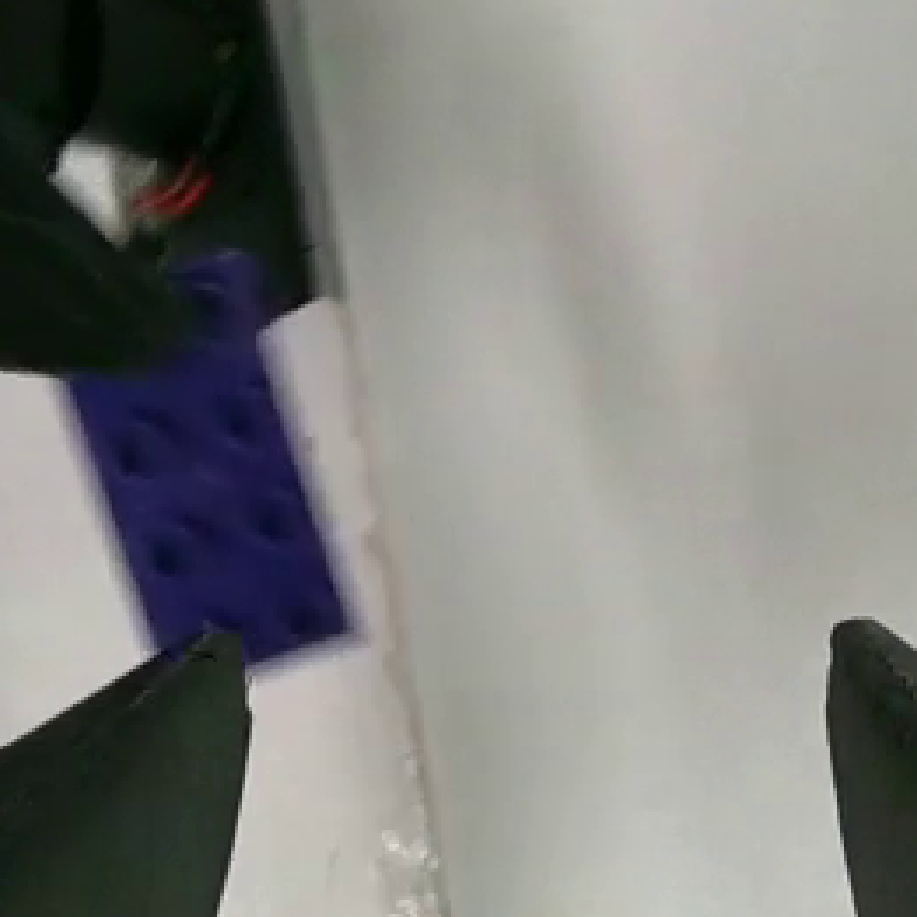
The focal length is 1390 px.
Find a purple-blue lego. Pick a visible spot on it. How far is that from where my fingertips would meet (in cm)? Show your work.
Where the fingertips would meet: pixel (536, 655), depth ≈ 14.9 cm
Purple-blue lego: pixel (201, 481), depth ≈ 20.5 cm
Ahead = object depth - fingertip depth = 20.5 - 14.9 = 5.6 cm
Right of the fingertips ≈ -5.2 cm
Down from the fingertips ≈ -1.8 cm
Straight-line distance = sqrt(ahead^2 + right^2 + down^2) = sqrt(5.6^2 + (-5.2)^2 + (-1.8)^2) = 7.9 cm
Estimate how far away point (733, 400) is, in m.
0.382
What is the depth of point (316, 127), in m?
0.493
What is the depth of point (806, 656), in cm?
37.0
